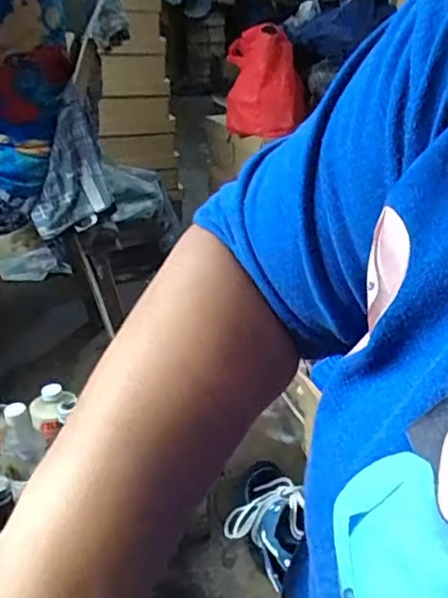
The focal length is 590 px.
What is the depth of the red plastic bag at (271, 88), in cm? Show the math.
Edge pixels: (265, 22), (265, 140)
Physical span ≈ 21.9 cm
Span in the image = 140 - 22 = 118 px
Distance from the camera = focal length × physical span / span in the image = 590 × 21.9 / 118 = 109.5 cm
